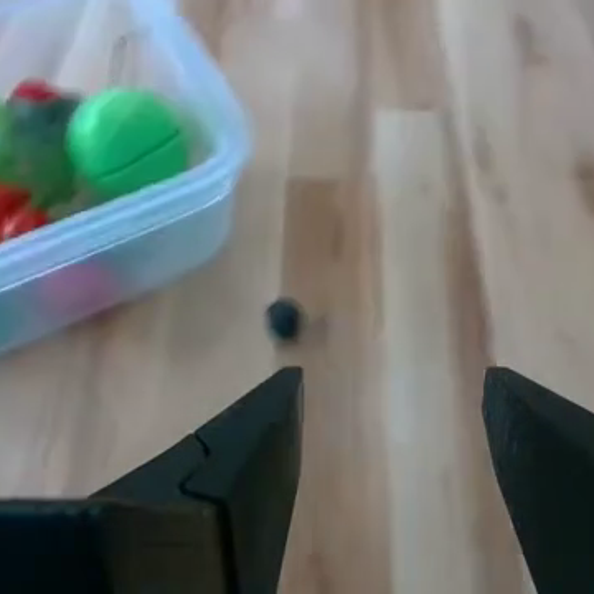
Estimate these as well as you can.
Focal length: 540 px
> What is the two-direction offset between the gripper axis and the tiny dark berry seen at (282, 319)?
Shift 3.9 centimeters to the left and 2.3 centimeters down.
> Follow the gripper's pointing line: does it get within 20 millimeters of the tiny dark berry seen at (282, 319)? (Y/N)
N.
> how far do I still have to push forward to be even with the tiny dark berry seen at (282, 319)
Looks like 10.0 centimeters.
